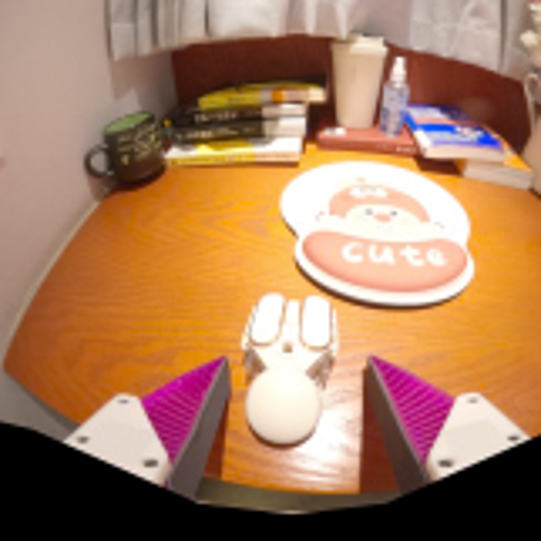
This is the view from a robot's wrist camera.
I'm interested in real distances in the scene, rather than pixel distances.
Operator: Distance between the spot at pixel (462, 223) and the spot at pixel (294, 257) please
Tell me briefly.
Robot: ~20.6 cm
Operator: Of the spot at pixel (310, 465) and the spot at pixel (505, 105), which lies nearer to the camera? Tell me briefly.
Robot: the spot at pixel (310, 465)
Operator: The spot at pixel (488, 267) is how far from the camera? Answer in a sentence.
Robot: That's 24.8 cm.
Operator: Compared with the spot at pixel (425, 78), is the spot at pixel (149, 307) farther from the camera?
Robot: no
